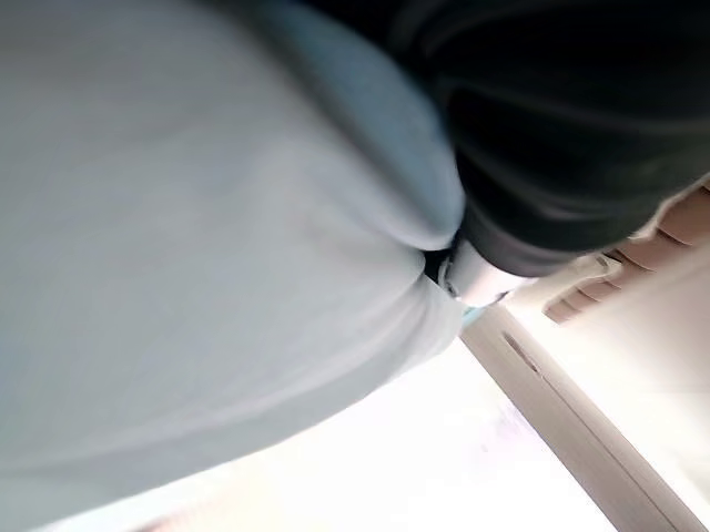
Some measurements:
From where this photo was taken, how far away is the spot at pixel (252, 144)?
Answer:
10.8 cm
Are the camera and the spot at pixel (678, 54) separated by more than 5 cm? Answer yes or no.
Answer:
yes
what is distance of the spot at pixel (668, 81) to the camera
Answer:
8.9 cm
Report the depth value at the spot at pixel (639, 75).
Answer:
9.1 cm
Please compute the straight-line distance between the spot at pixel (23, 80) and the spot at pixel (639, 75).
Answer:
17.2 cm
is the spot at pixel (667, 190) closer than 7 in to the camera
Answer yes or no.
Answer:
yes
